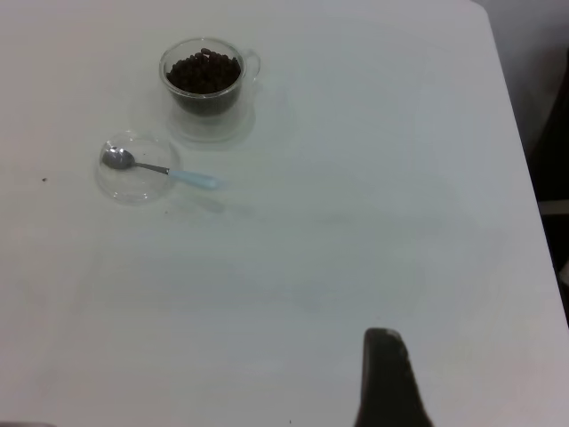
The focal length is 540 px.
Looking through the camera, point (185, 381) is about 0.456 m away.
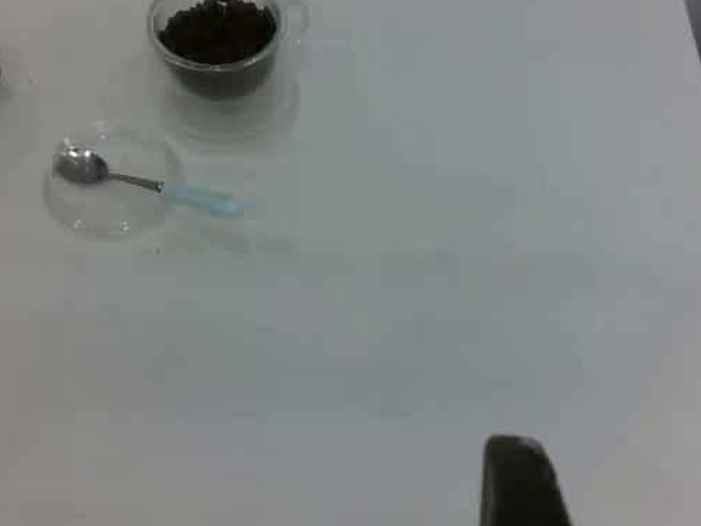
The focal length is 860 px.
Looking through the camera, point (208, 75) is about 0.531 m away.
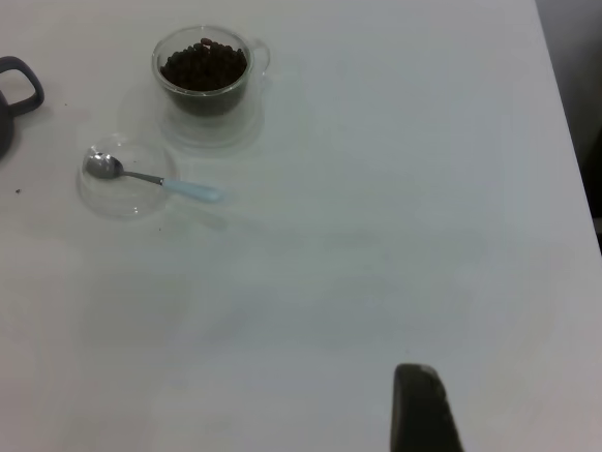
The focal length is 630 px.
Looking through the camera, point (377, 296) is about 0.514 m away.
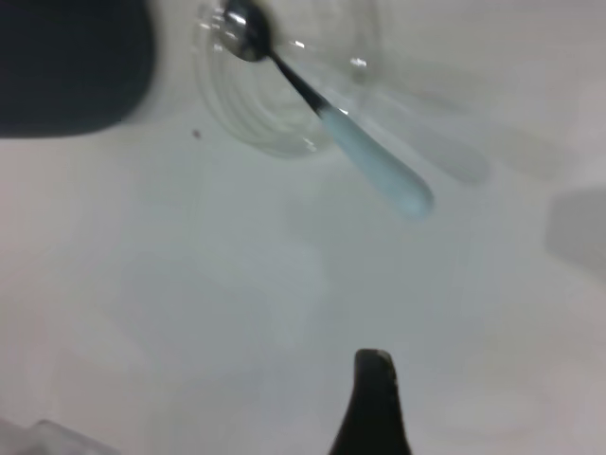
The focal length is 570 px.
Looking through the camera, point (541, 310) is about 0.217 m away.
